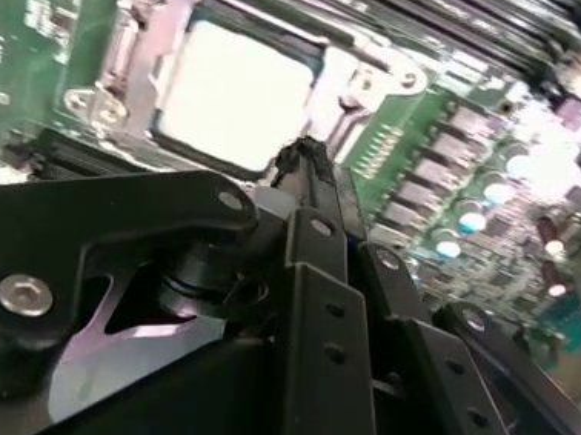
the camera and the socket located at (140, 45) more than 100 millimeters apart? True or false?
True
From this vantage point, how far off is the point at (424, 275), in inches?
9.5 inches
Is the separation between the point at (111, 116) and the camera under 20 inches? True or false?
True
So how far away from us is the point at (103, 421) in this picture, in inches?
2.6 inches
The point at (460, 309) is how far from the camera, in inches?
4.9 inches
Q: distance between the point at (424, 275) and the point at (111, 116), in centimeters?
13.3 centimeters
